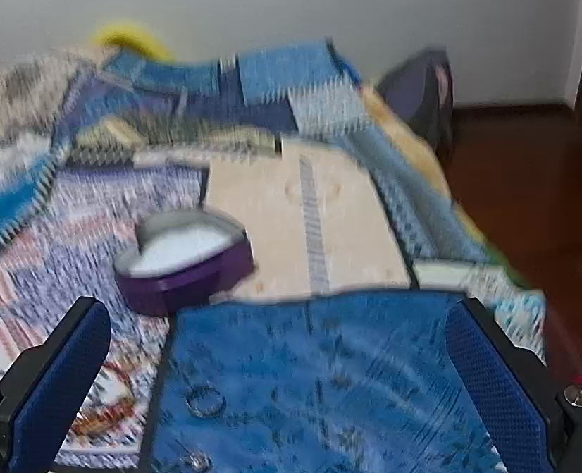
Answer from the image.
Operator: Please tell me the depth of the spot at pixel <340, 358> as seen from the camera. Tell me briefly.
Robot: Around 24.5 centimetres.
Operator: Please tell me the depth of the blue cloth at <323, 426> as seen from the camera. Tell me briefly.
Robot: Around 21.6 centimetres.
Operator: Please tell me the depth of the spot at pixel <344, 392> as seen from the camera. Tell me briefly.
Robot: Around 22.9 centimetres.
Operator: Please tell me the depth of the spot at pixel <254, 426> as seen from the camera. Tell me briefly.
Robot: Around 21.9 centimetres.
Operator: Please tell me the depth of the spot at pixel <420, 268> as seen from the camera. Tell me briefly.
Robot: Around 31.3 centimetres.
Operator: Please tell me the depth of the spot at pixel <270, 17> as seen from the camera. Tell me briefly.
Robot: Around 143.5 centimetres.
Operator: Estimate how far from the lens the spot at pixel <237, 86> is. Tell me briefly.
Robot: That's 83.1 centimetres.
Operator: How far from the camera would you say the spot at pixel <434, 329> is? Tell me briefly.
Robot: 24.5 centimetres, roughly.
